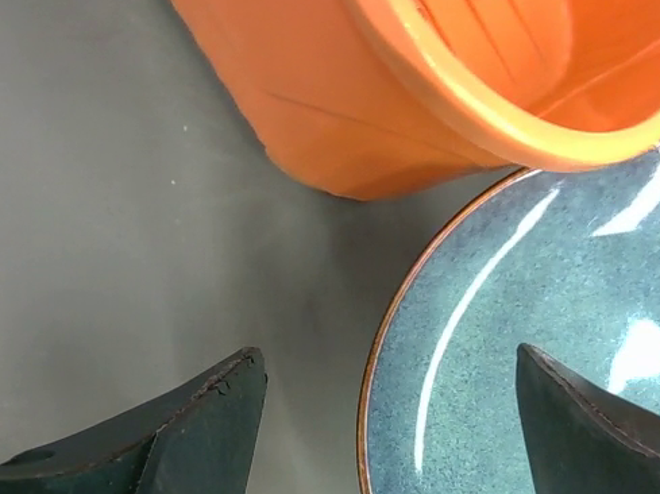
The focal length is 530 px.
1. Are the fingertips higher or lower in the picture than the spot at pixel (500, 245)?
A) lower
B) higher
A
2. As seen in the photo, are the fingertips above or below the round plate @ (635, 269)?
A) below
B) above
A
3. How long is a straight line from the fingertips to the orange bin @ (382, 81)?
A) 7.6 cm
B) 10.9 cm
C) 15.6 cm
A
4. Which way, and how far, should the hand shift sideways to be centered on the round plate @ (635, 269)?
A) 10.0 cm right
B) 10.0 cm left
A
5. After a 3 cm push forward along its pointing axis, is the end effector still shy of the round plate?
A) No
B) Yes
B
